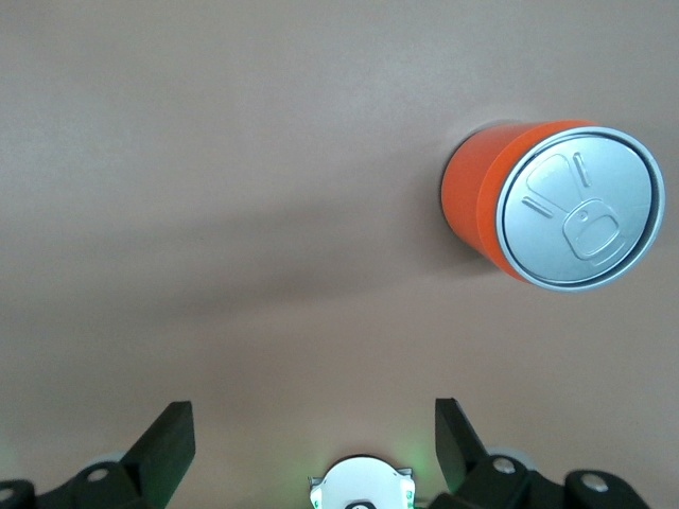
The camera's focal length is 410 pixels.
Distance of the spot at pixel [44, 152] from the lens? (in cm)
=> Maybe 58.9 cm.
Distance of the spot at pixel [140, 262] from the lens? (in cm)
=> Maybe 63.5 cm.
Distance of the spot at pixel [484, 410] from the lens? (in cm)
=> Maybe 70.3 cm.
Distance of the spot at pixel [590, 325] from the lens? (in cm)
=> Maybe 65.7 cm.
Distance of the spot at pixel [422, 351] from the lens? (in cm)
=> Maybe 67.4 cm.
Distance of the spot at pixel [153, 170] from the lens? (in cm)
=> Maybe 59.5 cm.
